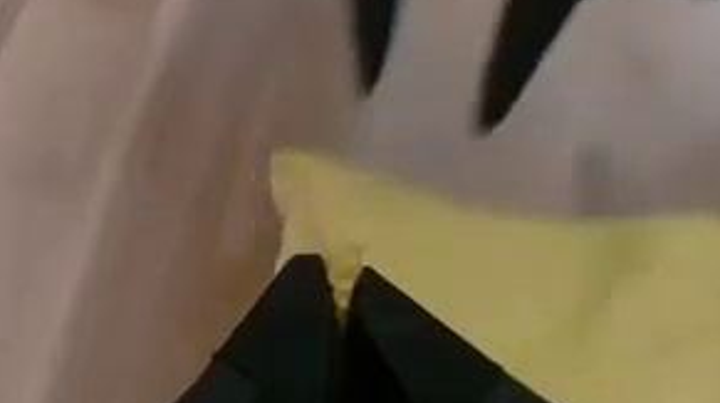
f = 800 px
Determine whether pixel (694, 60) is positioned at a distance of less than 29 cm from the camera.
no
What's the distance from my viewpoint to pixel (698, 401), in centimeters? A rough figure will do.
~29 cm
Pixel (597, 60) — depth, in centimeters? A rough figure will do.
~37 cm
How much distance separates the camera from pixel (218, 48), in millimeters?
~289 mm
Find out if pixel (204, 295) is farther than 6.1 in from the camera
yes
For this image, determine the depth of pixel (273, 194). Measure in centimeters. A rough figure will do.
~27 cm
